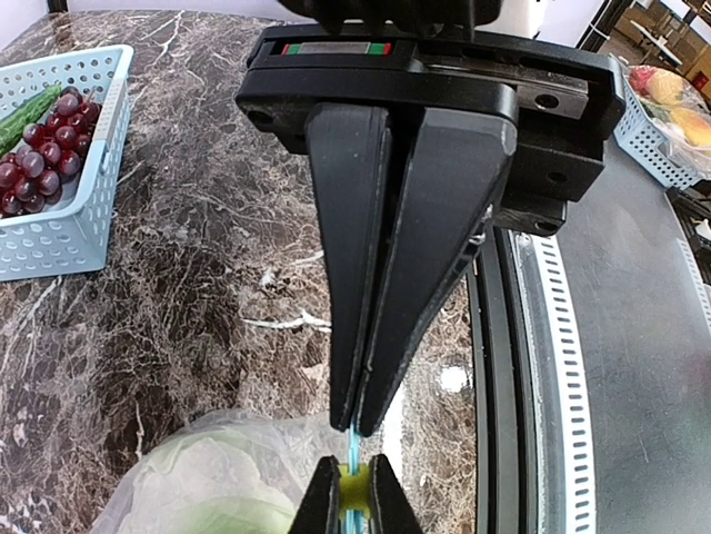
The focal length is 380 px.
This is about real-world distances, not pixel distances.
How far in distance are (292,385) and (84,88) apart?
347mm

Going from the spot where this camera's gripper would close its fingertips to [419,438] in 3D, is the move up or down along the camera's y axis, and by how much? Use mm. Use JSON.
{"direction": "down", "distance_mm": 66}

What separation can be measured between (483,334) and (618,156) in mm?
512

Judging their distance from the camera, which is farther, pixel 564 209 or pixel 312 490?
pixel 564 209

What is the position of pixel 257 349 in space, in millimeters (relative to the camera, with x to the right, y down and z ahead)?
(-61, 56, 256)

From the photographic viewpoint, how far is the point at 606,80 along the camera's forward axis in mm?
69

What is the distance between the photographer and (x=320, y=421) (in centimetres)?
24.1

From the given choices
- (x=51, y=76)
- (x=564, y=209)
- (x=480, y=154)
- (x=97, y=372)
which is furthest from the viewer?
(x=51, y=76)

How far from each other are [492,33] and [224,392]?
24.2 cm

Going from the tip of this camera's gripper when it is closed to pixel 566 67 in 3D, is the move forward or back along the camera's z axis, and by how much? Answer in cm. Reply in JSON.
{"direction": "back", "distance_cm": 2.1}

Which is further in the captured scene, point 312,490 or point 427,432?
point 427,432

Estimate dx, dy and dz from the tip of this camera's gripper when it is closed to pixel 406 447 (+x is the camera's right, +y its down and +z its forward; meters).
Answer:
(0.039, 0.070, 0.150)

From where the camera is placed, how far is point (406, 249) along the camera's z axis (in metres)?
0.08

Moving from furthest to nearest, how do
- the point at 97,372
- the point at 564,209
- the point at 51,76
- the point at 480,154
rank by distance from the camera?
1. the point at 51,76
2. the point at 97,372
3. the point at 564,209
4. the point at 480,154

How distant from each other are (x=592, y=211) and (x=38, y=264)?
1.966 ft

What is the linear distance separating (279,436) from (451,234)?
201mm

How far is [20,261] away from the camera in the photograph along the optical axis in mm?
208

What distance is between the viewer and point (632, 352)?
330 millimetres

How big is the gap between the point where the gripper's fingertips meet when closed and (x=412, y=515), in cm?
3.2

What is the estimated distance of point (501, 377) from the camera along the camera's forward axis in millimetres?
284

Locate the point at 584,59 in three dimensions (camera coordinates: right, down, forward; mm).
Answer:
(56, -49, 68)

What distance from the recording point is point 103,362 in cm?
22.3

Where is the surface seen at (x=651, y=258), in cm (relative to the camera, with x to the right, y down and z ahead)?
(43.6, -1.4, 42.3)

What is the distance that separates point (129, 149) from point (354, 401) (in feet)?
1.13

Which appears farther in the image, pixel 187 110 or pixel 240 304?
pixel 187 110

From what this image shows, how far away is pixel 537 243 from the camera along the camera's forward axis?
14.56 inches

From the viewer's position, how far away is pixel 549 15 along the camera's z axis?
20.00 inches
